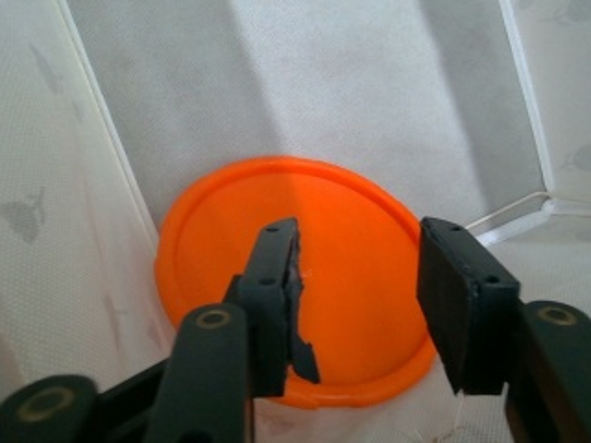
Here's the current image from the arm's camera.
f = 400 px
the spot at (0, 126) distance from viewpoint: 11.1 cm
the spot at (12, 98) distance from viewpoint: 12.3 cm
the spot at (338, 58) distance from viewpoint: 25.4 cm
the spot at (61, 353) distance from viewpoint: 9.6 cm
the spot at (89, 179) distance from viewpoint: 17.1 cm
the spot at (93, 67) distance from viewpoint: 23.3 cm
depth reading for the spot at (213, 340): 6.4 cm
